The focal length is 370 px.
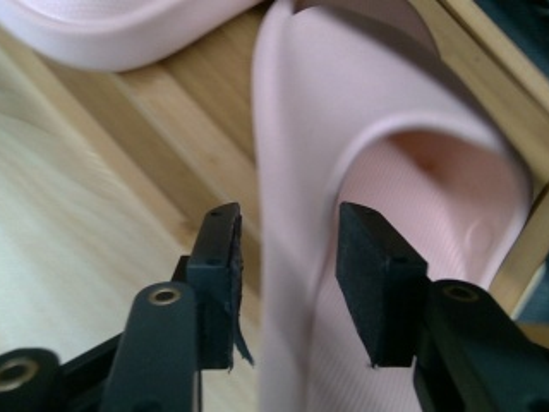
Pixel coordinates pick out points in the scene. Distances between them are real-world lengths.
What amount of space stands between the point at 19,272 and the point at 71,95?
0.170 metres

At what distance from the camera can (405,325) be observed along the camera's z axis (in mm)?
78

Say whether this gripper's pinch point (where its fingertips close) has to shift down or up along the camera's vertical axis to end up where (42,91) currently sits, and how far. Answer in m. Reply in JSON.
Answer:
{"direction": "up", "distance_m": 0.115}

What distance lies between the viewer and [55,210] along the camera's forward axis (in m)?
0.321

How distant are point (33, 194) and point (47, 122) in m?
0.070

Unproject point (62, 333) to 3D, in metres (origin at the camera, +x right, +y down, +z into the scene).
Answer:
(-0.175, 0.106, 0.299)

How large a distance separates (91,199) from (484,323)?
0.337 meters

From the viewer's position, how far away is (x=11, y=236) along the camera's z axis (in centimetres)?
30.6

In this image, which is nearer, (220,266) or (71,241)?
(220,266)

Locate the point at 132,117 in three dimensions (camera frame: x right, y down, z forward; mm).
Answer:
(-140, -87, 362)

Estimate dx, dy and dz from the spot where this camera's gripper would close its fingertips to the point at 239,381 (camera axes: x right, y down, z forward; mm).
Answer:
(-35, 149, 216)

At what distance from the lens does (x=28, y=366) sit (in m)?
0.054

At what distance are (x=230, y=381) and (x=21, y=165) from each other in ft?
0.878

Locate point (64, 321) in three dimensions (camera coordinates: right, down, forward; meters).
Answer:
(-0.175, 0.096, 0.301)

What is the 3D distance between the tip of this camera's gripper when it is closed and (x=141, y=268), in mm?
254

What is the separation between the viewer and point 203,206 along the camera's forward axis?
1.181ft

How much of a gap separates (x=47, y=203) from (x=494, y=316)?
13.79 inches

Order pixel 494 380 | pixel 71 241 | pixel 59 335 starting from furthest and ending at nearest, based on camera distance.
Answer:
pixel 71 241 > pixel 59 335 > pixel 494 380

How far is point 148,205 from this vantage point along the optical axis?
0.345m

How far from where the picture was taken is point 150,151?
358 mm

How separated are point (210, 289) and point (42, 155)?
0.328 meters

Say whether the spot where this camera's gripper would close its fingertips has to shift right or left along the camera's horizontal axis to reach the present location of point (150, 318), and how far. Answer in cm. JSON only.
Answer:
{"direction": "left", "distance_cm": 2.5}

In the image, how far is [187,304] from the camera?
2.67 inches

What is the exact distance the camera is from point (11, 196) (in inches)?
12.34

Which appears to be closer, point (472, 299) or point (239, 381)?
point (472, 299)

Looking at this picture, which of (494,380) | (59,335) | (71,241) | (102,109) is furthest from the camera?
(102,109)

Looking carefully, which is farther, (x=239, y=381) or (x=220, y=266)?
(x=239, y=381)
